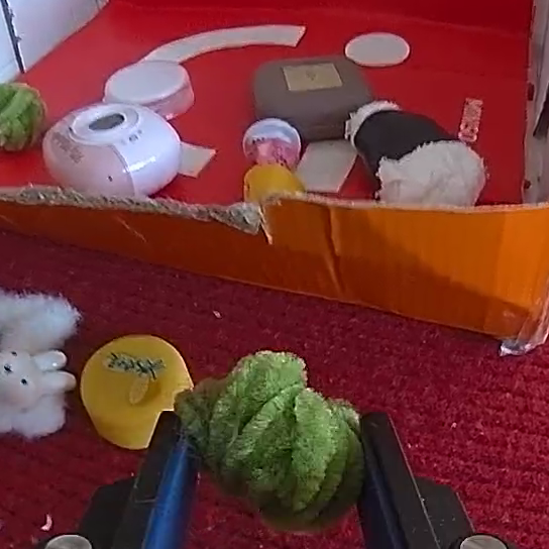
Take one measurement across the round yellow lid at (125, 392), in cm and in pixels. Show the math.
Real size: about 2.9 cm
Endpoints: (97, 431), (164, 340)
Apparent size = sqrt((164 - 97)^2 + (431 - 340)^2) = 113 px
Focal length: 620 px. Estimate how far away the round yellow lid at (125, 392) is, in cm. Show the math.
Distance = focal length * real size / apparent size = 620 * 2.9 / 113 = 15.9 cm
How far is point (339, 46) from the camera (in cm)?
28.7
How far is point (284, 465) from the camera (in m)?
0.101
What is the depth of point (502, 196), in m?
0.204
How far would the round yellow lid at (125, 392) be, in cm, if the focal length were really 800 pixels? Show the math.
Distance = focal length * real size / apparent size = 800 * 2.9 / 113 = 20.5 cm
